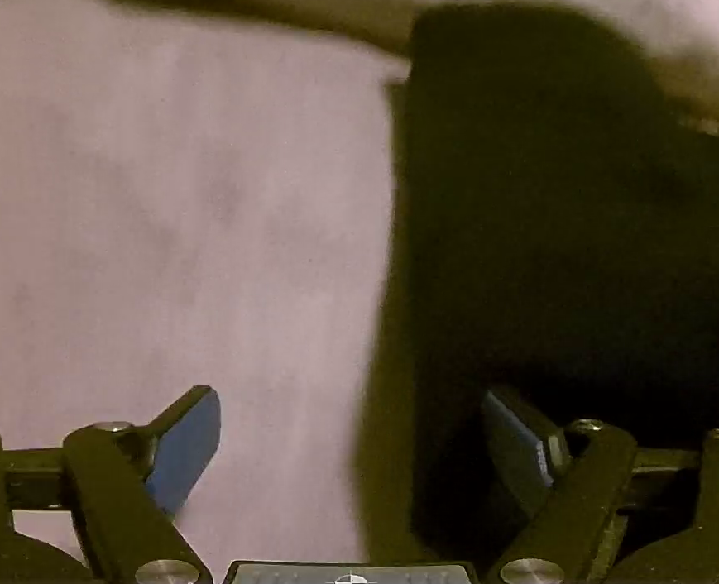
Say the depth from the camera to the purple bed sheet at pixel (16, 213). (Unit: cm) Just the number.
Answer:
23.7
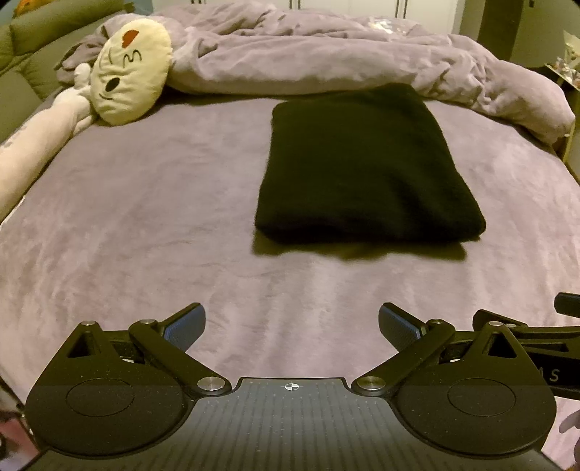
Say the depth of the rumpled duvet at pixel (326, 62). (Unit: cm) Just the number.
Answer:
50.5
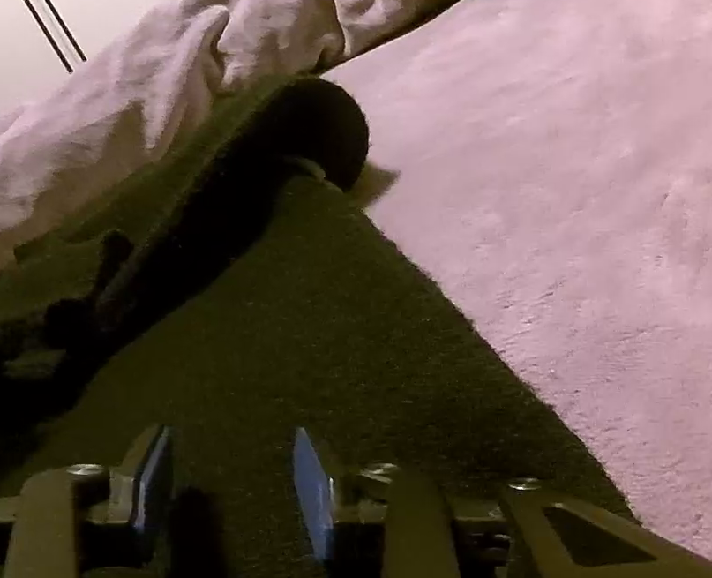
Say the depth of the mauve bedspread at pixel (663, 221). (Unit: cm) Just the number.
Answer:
17.4
